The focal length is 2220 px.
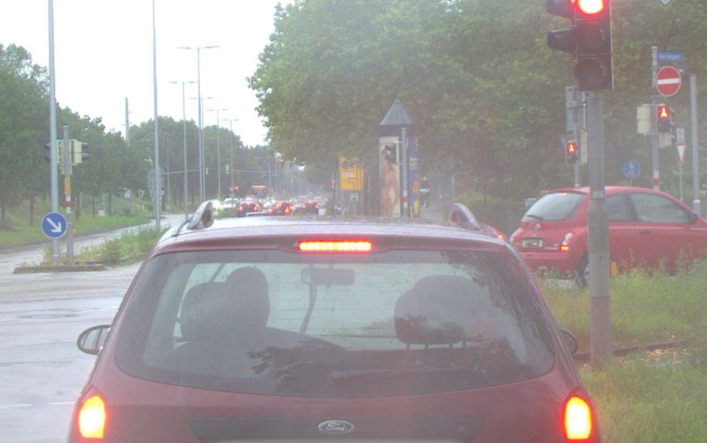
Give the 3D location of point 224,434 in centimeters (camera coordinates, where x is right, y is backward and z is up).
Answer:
(-35, -608, -58)

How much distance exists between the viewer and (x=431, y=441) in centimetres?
605

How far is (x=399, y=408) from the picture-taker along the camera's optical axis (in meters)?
6.10

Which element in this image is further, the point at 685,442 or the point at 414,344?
the point at 685,442

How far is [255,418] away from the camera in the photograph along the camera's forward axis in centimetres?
608

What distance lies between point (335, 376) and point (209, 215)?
0.56m

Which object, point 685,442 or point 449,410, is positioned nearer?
point 449,410

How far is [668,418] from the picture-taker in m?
12.3

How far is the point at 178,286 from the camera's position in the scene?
616 cm

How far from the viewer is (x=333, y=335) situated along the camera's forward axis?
6.08 meters

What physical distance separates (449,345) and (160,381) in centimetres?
80

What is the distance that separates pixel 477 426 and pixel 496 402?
3.3 inches

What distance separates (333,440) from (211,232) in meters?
0.71

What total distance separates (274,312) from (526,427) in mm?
769

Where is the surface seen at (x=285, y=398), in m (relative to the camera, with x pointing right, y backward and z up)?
(-0.19, -6.08, -0.48)

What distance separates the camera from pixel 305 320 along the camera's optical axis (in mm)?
6145

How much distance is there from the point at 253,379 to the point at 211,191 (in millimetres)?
532

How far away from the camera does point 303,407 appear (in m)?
6.11

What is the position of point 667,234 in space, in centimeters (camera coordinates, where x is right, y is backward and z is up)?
(456, -3229, -19)

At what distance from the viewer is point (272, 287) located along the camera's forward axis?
6131 millimetres
